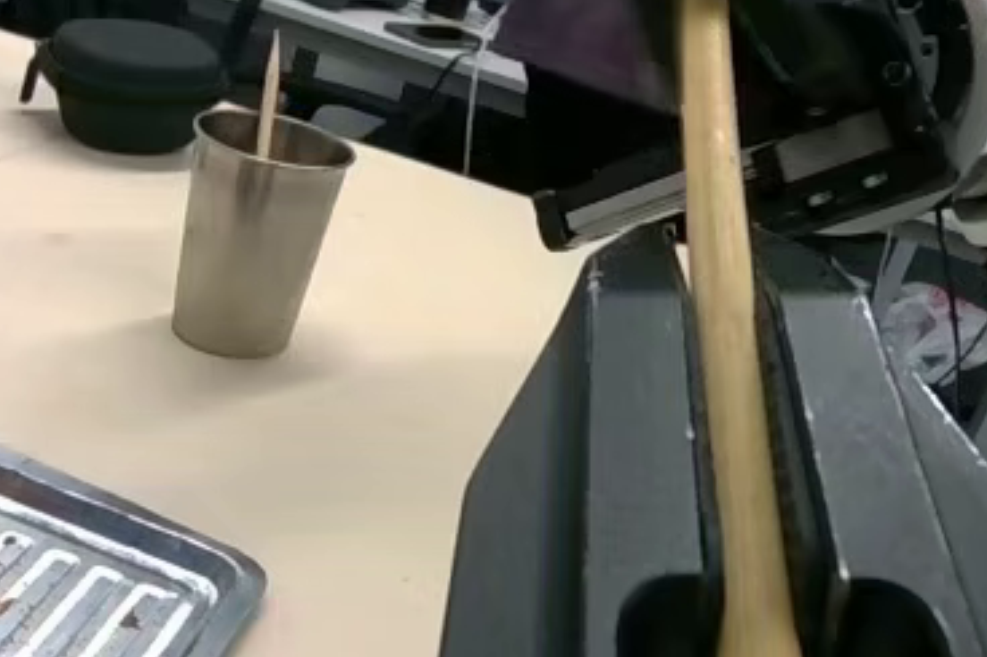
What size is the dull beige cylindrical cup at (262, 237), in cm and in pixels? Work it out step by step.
Actual span ≈ 10.3 cm
Edge pixels: (247, 358), (277, 119)
Span in the image = √((277 - 247)² + (358 - 119)²) = 241 px
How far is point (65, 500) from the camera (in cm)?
29.8
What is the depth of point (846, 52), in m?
0.170
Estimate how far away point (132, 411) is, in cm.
36.4
